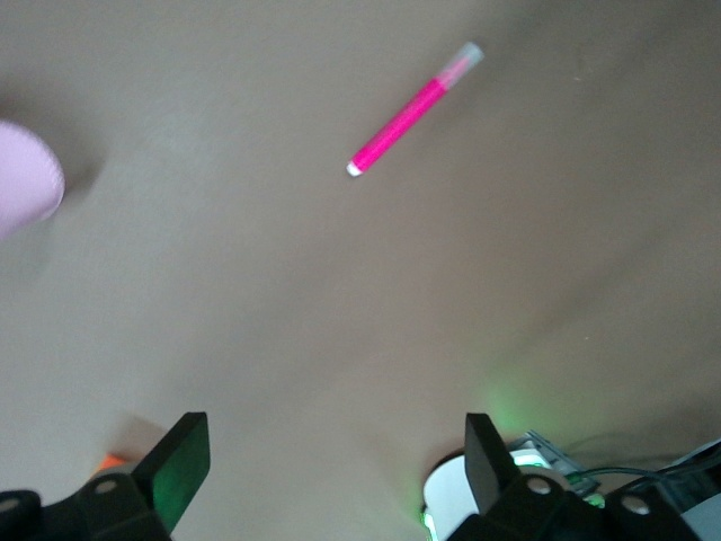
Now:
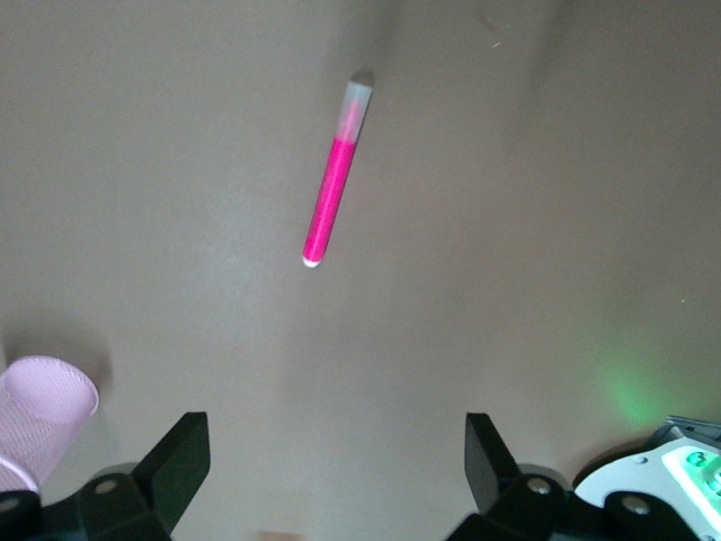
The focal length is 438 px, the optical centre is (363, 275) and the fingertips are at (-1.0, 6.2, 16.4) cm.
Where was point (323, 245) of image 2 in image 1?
[374, 160]
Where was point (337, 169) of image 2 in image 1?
[423, 103]
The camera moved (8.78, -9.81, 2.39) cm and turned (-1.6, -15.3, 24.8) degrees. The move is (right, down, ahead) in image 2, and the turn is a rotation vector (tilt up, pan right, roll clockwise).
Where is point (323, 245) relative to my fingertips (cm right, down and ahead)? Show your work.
Same point in image 1: (374, 160)
Lens distortion: small
With the camera's turn undone = (374, 160) rotated by (1.6, 15.3, -24.8) degrees = (436, 124)
Parallax in y = 124 - 245 = -121 px
Pixels from centre = 124 - 275 = -151 px
Depth = (focal length * move down - pixels from centre * move ahead) / parallax = (438 * (-9.81) - (-151) * 2.39) / (-121) = (-4296.78 - (-360.89)) / (-121) = -3935.89 / (-121) = 32.5 cm
Right of the camera = (x - centre x) * depth / focal length = (323 - 363) * 32.5 / 438 = -3.0 cm
Down from the camera = (y - centre y) * depth / focal length = (245 - 275) * 32.5 / 438 = -2.2 cm
From the fingertips = (right, down, depth) - fingertips = (-3.0, -2.2, 32.5) - (-1.0, 6.2, 16.4) = (-2.0, -8.4, 16.1) cm
Between the fingers? no
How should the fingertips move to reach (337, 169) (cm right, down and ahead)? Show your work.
Same point in image 1: (423, 103)
Lens distortion: small
With the camera's turn undone = (423, 103) rotated by (1.6, 15.3, -24.8) degrees = (459, 44)
Parallax in y = 44 - 169 = -125 px
Pixels from centre = 44 - 275 = -231 px
Depth = (focal length * move down - pixels from centre * move ahead) / parallax = (438 * (-9.81) - (-231) * 2.39) / (-125) = (-4296.78 - (-552.09)) / (-125) = -3744.69 / (-125) = 30.0 cm
Right of the camera = (x - centre x) * depth / focal length = (337 - 363) * 30.0 / 438 = -1.8 cm
Down from the camera = (y - centre y) * depth / focal length = (169 - 275) * 30.0 / 438 = -7.3 cm
From the fingertips = (right, down, depth) - fingertips = (-1.8, -7.3, 30.0) - (-1.0, 6.2, 16.4) = (-0.8, -13.5, 13.6) cm
Between the fingers? no
